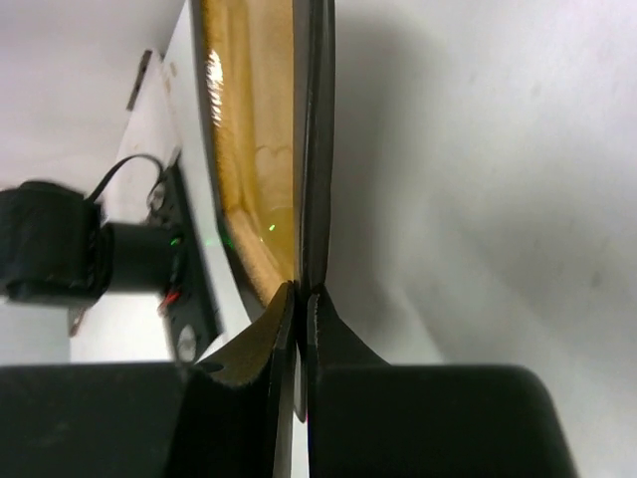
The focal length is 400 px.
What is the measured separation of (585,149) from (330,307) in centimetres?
9.2

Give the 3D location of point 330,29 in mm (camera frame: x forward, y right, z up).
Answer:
(116, 3, 63)

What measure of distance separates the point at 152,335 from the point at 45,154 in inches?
14.06

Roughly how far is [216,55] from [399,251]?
0.617ft

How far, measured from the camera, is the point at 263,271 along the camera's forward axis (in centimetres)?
22.3

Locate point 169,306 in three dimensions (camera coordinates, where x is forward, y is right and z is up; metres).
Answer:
(0.353, -0.136, -0.058)

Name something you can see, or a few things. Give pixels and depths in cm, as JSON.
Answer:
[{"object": "plate", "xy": [254, 130], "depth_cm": 24.0}]

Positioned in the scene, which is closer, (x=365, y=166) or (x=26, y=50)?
(x=365, y=166)

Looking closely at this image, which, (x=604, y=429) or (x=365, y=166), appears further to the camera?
(x=365, y=166)

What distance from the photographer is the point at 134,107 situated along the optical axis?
557mm

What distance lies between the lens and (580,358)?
117mm

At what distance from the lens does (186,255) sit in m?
0.328

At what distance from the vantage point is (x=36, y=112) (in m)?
0.522

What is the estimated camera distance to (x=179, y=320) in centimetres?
33.8

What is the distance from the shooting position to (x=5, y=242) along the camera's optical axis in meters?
0.252

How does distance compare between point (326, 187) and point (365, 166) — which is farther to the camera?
point (365, 166)

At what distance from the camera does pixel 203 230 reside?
0.339 meters

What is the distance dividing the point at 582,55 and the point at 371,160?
0.091 m
